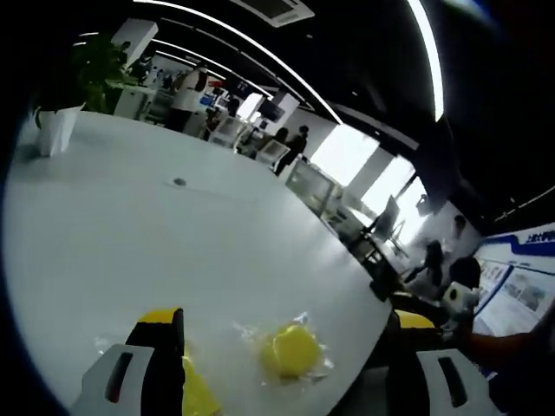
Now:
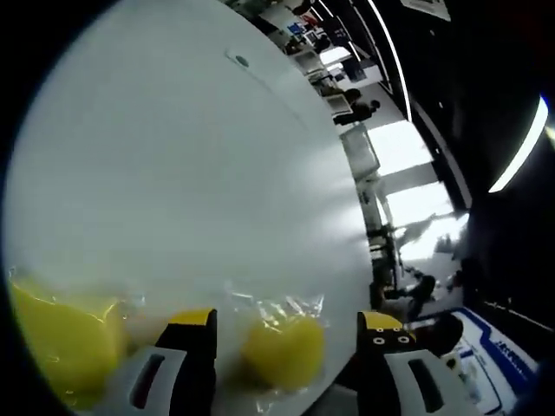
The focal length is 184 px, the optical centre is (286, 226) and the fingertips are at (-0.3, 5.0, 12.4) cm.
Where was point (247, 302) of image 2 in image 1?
[253, 328]
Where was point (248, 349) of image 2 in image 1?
[260, 357]
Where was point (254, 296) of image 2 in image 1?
[258, 324]
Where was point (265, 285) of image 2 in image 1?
[262, 316]
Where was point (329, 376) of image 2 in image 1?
[355, 364]
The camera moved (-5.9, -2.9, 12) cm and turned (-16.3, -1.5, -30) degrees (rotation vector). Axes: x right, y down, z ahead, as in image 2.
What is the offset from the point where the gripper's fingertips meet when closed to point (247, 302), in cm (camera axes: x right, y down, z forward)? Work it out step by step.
Same point in image 1: (253, 328)
Lens distortion: too large to triangulate
Depth ≈ 15.4 cm
Right of the camera ≈ -3.6 cm
Down from the camera ≈ 6.8 cm
Offset = (right, down, depth) - fingertips = (-3.6, 6.8, 15.4) - (-0.3, 5.0, 12.4) = (-3.3, 1.8, 3.0) cm
Between the fingers? no
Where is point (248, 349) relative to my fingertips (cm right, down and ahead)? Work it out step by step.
Same point in image 1: (260, 357)
Lens distortion: large, but it mostly cancels out here
Corrected for the turn = (260, 357) rotated by (16.3, 1.5, 30) degrees = (226, 267)
Shift in y = 267 - 349 = -82 px
Pixels from centre = 267 - 226 = 41 px
Depth = (focal length * move down - pixels from centre * move ahead) / shift = (184 * (-2.9) - 41 * 12) / (-82) = (-533.6 - 492) / (-82) = -1025.6 / (-82) = 12.5 cm
Right of the camera ≈ -3.2 cm
Down from the camera ≈ 10.2 cm
Offset = (right, down, depth) - fingertips = (-3.2, 10.2, 12.5) - (-0.3, 5.0, 12.4) = (-2.9, 5.2, 0.1) cm
Between the fingers? no
